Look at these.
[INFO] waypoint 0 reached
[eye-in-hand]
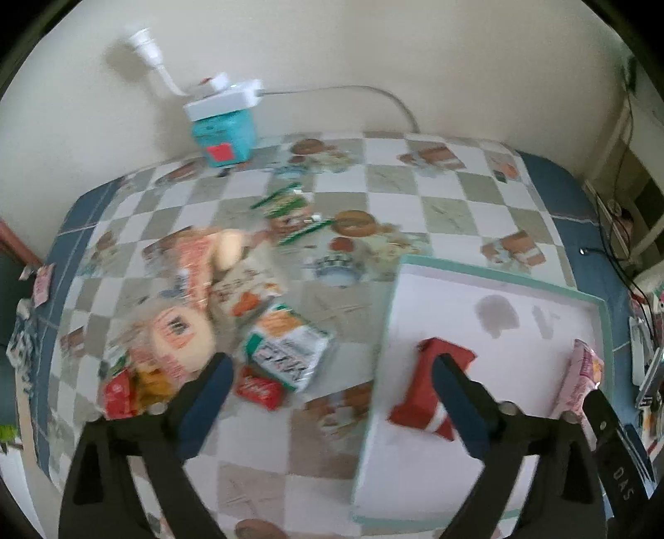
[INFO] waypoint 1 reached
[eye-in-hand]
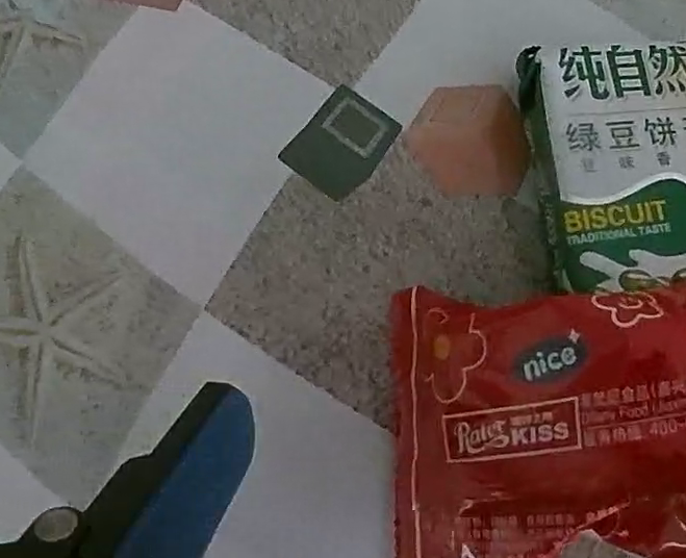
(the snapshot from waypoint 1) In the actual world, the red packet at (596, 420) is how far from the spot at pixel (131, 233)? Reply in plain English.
The 3D distance between the red packet at (596, 420) and the spot at pixel (131, 233) comes to 11.2cm.
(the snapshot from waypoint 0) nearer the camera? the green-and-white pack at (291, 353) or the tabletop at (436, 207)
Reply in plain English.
Looking at the green-and-white pack at (291, 353) and the tabletop at (436, 207), the camera sits closer to the green-and-white pack.
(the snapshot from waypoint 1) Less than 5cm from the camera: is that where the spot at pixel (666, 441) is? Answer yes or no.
No.
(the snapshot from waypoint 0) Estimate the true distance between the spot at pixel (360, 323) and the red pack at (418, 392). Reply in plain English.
In the real scene, the spot at pixel (360, 323) and the red pack at (418, 392) are separated by 8.3cm, point to point.
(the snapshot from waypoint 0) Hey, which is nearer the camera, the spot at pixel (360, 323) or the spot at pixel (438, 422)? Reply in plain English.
Of the spot at pixel (360, 323) and the spot at pixel (438, 422), the camera is closer to the spot at pixel (438, 422).
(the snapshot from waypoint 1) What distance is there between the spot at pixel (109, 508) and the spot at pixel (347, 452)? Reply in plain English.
The spot at pixel (347, 452) lies at a distance from the spot at pixel (109, 508) of about 6.8cm.
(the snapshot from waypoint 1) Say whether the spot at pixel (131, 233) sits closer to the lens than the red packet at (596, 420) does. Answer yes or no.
No.
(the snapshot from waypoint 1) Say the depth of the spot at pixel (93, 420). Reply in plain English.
The distance between the lens and the spot at pixel (93, 420) is 14.5cm.
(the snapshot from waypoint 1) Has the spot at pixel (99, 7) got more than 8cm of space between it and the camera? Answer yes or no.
Yes.
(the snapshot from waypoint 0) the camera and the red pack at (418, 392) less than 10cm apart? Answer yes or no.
No.
